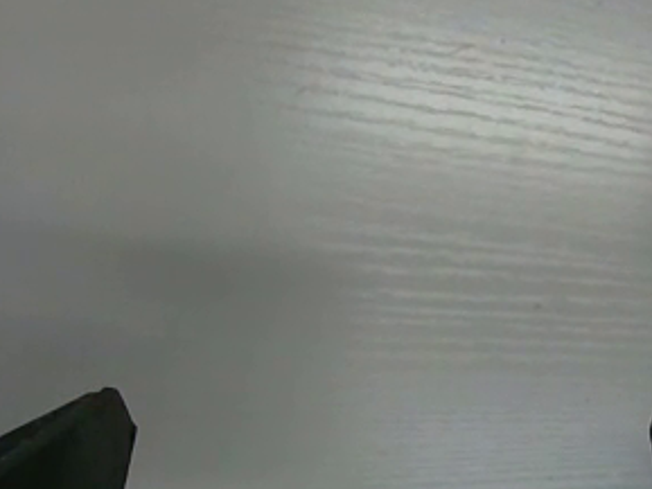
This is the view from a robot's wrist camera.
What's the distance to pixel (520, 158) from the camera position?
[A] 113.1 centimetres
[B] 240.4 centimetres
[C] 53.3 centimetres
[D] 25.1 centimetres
D
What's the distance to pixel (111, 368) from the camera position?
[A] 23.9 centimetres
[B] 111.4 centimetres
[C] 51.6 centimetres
A
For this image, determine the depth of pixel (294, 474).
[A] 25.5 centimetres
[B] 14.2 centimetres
A
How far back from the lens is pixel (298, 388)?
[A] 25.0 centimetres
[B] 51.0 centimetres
A
